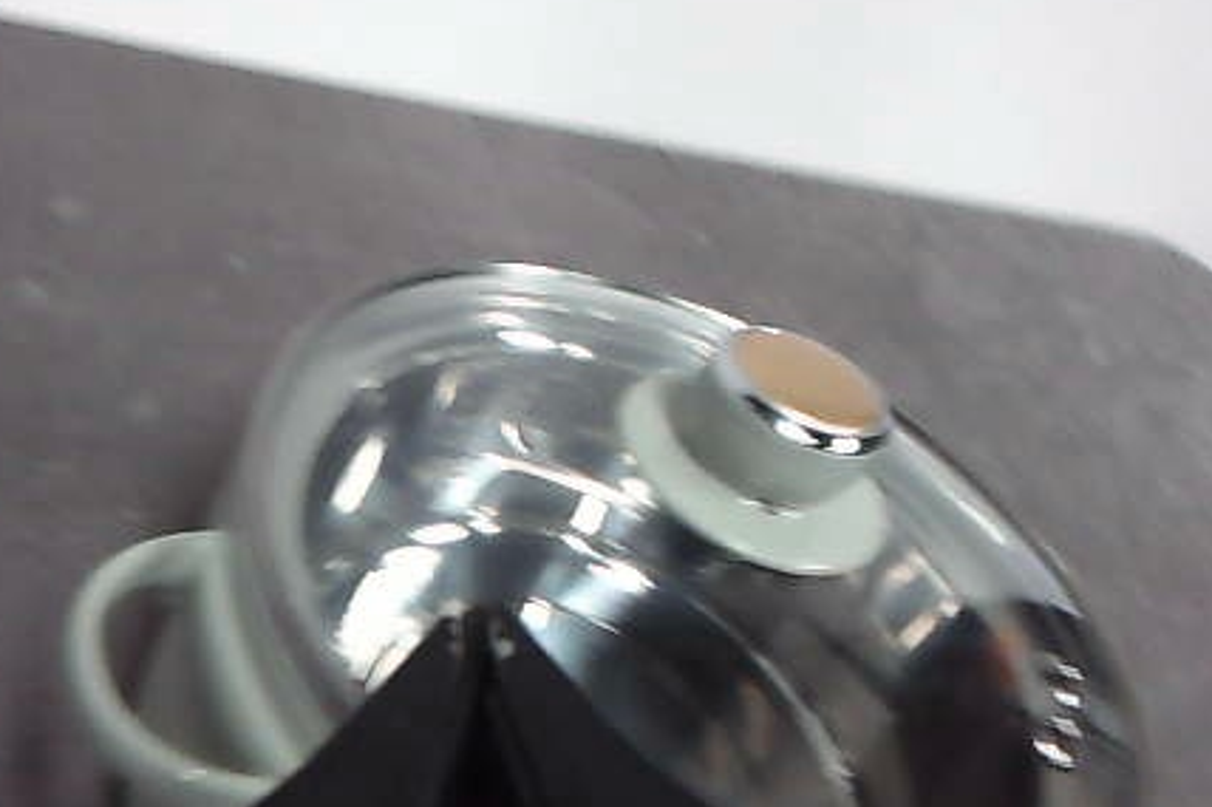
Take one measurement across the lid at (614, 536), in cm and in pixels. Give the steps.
Physical size ≈ 23.7 cm
Opposite edges: (261, 407), (1131, 725)
Size in the image = √((1131 - 261)² + (725 - 407)²) = 926 px
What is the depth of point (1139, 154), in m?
1.063
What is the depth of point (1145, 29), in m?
0.974
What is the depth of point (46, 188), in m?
0.608
